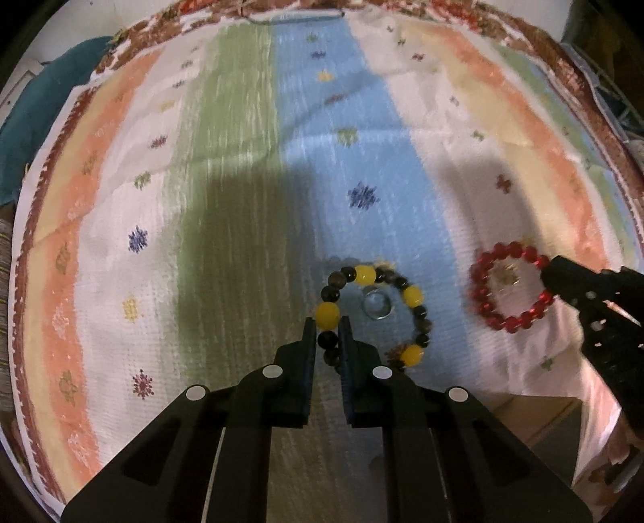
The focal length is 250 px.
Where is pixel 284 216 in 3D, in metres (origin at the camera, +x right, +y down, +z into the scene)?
(-0.029, -0.035, 0.172)

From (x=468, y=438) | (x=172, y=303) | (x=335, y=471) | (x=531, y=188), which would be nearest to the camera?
(x=468, y=438)

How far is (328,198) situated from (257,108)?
0.428ft

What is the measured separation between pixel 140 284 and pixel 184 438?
0.500 feet

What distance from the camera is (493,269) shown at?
163mm

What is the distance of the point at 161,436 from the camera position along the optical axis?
1.79 inches

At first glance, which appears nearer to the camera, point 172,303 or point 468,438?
point 468,438

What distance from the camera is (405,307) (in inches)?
6.17

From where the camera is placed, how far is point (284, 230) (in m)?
0.169

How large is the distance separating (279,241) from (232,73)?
24.2cm

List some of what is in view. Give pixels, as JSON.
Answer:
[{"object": "silver ring", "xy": [376, 307]}, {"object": "yellow-and-dark bead bracelet", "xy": [411, 296]}]

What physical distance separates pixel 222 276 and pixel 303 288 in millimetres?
56

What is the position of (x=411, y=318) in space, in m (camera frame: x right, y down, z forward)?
(0.057, 0.035, 0.155)

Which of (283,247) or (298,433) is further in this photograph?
(283,247)

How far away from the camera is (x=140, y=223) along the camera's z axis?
16.4 cm

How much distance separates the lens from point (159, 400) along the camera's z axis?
127 mm

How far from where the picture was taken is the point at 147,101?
0.212 metres

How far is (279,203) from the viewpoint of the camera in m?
0.175
